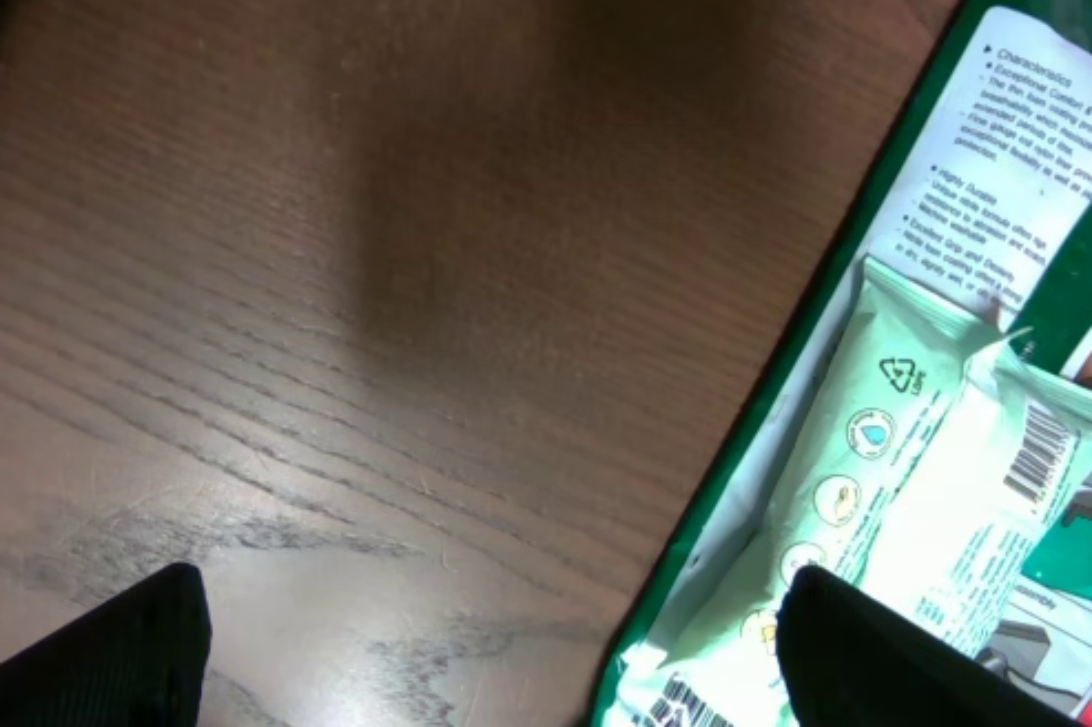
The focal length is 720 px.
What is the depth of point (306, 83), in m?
0.18
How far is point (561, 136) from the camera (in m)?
0.19
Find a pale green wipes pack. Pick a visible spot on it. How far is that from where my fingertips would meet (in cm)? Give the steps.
Where the fingertips would meet: at (480, 606), depth ≈ 9.5 cm
Pale green wipes pack: at (953, 439), depth ≈ 18.3 cm
Forward = object depth − fingertip depth = 18.3 − 9.5 = 8.8 cm
Right of the fingertips ≈ 12.0 cm
Down from the fingertips ≈ -1.1 cm
Straight-line distance = √(forward² + right² + down²) = √(8.8² + 12.0² + (-1.1)²) = 14.9 cm
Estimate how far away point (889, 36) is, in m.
0.20
